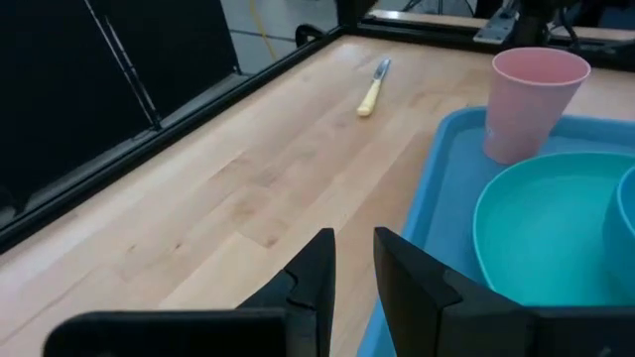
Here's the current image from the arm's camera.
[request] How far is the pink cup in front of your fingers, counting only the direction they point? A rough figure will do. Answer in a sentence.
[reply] Counting only the direction the gripper points, the pink cup is ahead of the jaw tips by 25cm.
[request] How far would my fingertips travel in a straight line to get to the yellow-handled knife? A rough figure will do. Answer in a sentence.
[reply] The gap between the jaw tips and the yellow-handled knife is about 38cm.
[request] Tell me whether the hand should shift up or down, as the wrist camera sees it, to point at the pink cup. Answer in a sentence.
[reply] For the jaws to point directly at the pink cup, the camera frame direction is up.
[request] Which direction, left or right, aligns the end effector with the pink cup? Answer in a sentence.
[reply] To reach the pink cup, the hand has to go right.
